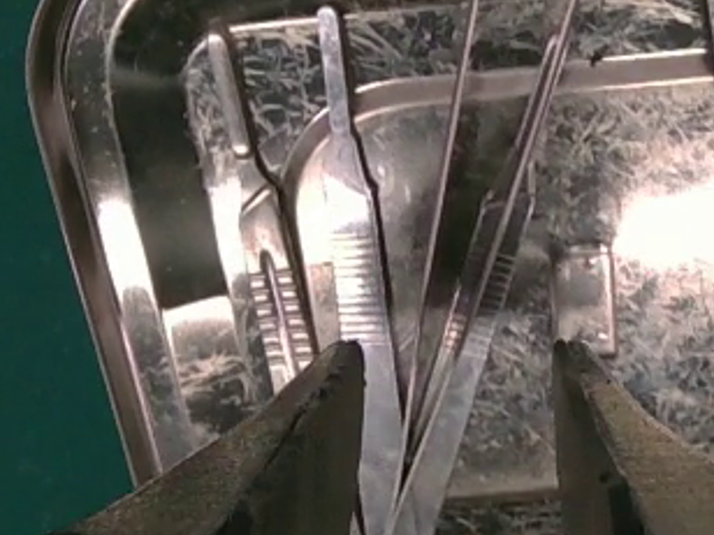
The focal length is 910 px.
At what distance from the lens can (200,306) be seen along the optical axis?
0.186m

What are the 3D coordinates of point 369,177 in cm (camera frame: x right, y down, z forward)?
(0.3, -1.7, 17.1)

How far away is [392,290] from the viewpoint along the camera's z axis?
0.179 m

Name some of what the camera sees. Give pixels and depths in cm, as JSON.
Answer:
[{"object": "tweezers", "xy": [450, 383], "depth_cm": 18.5}, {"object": "tray", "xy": [79, 82], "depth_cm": 17.0}]

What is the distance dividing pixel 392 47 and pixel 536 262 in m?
0.049

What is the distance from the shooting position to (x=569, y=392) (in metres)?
0.118

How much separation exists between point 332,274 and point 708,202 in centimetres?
7.3

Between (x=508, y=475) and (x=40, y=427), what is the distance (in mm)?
99

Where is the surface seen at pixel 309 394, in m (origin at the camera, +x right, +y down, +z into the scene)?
(-0.006, 0.016, 0.121)

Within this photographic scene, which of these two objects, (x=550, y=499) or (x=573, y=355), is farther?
(x=550, y=499)

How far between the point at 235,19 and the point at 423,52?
0.034m

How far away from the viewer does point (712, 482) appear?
0.279ft

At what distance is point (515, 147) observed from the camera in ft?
0.538

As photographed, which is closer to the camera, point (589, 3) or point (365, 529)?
point (589, 3)

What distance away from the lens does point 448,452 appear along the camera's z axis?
19.1cm

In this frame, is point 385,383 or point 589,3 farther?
point 385,383

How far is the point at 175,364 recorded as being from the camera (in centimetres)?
19.2

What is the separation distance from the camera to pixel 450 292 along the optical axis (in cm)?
17.7
